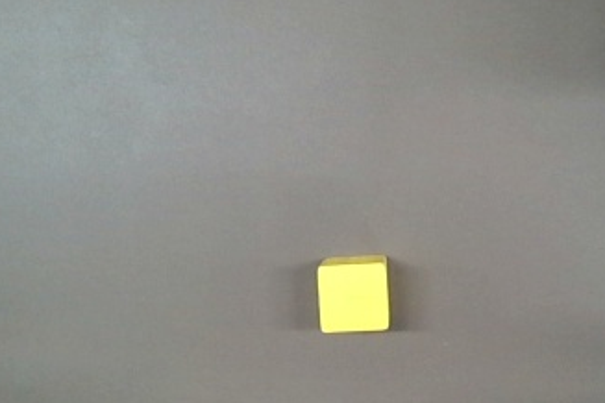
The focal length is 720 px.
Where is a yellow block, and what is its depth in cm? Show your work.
Location: (350, 294)
Edges: (354, 257), (354, 333)
Size in the image = 333 - 257 = 76 px
Physical size ≈ 5.5 cm
Distance from the camera = focal length * physical size / size in the image = 720 * 5.5 / 76 = 52.1 cm
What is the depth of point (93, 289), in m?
0.579
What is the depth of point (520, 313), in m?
0.564
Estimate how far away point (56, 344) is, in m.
0.586
